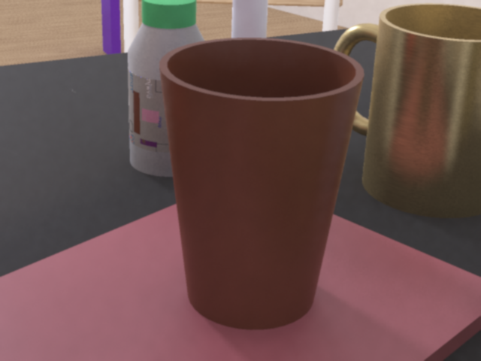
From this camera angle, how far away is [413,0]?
11.543ft

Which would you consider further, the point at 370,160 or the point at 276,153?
the point at 370,160

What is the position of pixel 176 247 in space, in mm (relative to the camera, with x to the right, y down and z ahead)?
(-30, 31, 400)

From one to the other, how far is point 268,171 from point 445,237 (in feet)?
0.543

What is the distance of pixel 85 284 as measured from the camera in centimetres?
36.7

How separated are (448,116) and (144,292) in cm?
17.9

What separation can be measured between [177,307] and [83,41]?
321.9 centimetres

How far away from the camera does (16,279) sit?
14.54 inches

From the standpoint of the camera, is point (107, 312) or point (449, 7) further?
point (449, 7)

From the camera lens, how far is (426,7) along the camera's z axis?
0.481 metres

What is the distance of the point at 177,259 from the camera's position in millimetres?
390

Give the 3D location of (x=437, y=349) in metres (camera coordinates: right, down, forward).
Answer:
(0.077, 0.066, 0.334)

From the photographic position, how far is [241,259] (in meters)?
0.324

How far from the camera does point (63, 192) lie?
46.6 cm

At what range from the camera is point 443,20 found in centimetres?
48.5

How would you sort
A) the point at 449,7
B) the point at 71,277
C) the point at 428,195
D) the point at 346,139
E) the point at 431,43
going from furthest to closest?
the point at 449,7 → the point at 428,195 → the point at 431,43 → the point at 71,277 → the point at 346,139

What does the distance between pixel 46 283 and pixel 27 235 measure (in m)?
0.061
